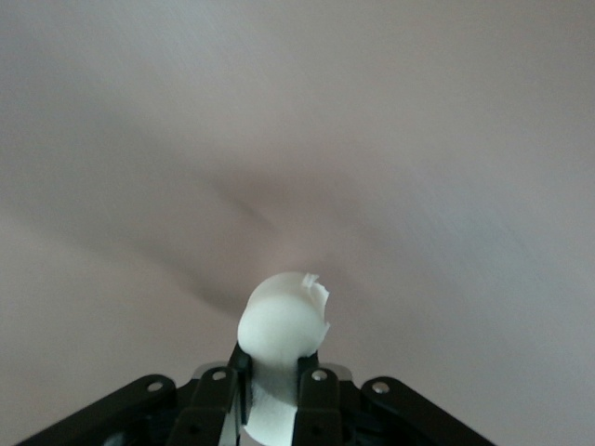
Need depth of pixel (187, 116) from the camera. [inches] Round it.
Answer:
7 in.
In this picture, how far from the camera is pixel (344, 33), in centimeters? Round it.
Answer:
17 cm.
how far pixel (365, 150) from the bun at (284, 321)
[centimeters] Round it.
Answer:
10 cm.
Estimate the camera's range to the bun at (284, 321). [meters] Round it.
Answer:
0.13 m.
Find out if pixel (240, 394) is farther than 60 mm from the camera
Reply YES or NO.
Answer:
YES.
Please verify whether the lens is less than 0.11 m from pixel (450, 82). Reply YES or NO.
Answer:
NO.
